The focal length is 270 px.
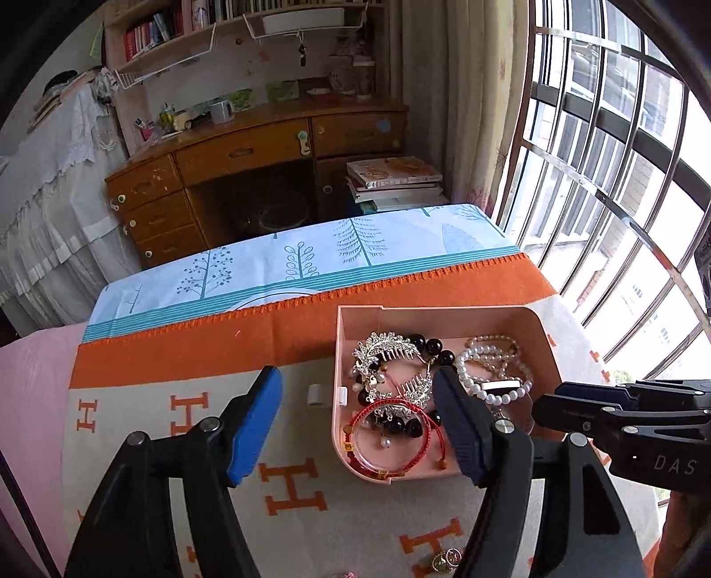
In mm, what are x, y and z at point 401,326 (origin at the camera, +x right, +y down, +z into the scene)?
(40, 21, 228)

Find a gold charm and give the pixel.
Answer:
(445, 560)

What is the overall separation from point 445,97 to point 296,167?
26.90 inches

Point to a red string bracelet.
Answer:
(422,434)

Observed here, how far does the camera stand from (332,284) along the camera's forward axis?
302 millimetres

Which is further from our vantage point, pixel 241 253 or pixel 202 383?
pixel 241 253

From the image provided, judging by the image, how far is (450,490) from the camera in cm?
15.9

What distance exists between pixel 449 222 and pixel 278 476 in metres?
0.380

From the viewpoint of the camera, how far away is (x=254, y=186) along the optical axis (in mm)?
1182

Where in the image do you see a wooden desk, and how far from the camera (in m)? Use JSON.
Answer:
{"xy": [249, 156], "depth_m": 0.795}

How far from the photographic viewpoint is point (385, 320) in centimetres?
22.3

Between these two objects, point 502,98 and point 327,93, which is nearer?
point 502,98

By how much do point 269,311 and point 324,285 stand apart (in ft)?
0.221

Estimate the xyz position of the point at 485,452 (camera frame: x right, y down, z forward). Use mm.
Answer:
(38, 44, 65)

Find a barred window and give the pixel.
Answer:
[622, 178]

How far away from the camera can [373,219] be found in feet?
1.253

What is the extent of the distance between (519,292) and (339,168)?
808mm

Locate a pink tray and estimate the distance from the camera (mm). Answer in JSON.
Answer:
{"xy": [535, 348], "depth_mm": 200}

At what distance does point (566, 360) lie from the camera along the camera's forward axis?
21.7cm

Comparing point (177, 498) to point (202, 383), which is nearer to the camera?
point (177, 498)

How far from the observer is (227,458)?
64 mm

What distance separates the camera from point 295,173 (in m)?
1.128
